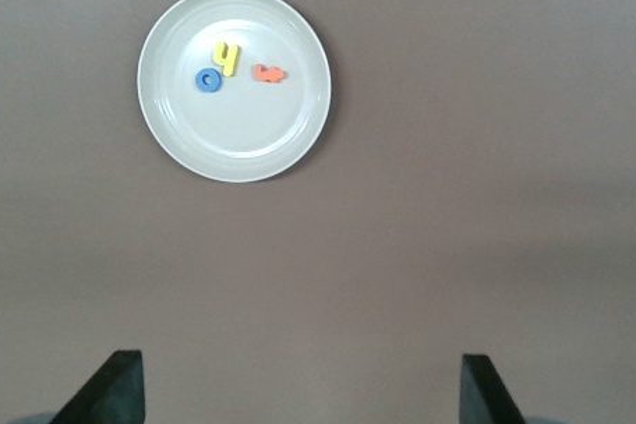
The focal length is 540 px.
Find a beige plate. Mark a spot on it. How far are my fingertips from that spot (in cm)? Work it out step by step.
Where the fingertips would meet: pixel (306, 366), depth ≈ 16.4 cm
Beige plate: pixel (241, 147), depth ≈ 58.2 cm
Ahead = object depth - fingertip depth = 58.2 - 16.4 = 41.8 cm
Right of the fingertips ≈ -9.7 cm
Down from the fingertips ≈ -8.4 cm
Total distance = √(ahead² + right² + down²) = √(41.8² + (-9.7)² + (-8.4)²) = 43.7 cm
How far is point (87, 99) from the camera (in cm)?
58.3
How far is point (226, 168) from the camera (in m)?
0.58
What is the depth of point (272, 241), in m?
0.61
